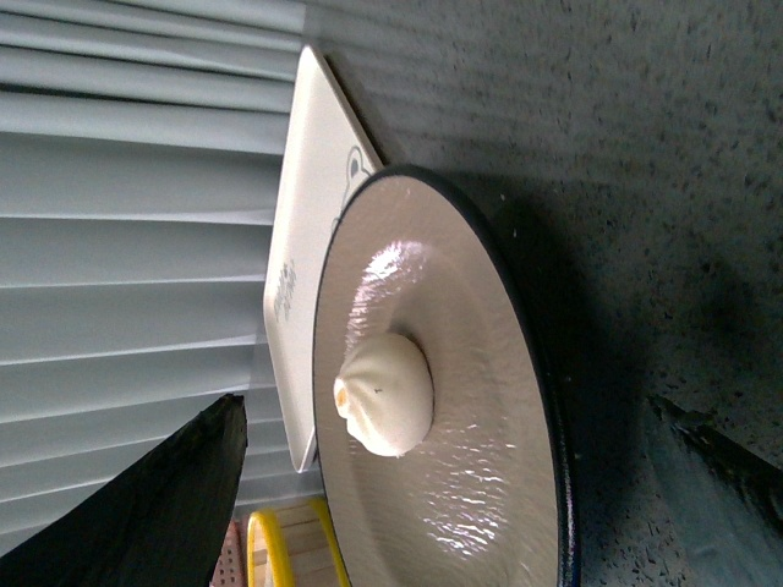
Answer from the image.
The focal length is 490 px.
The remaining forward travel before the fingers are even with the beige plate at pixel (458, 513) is 2.6 in.
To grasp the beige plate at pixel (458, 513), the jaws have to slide right.
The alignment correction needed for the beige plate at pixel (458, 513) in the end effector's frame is 0.9 in to the right and 4.9 in down.
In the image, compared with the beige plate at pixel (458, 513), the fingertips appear higher.
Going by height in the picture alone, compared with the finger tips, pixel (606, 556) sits lower.
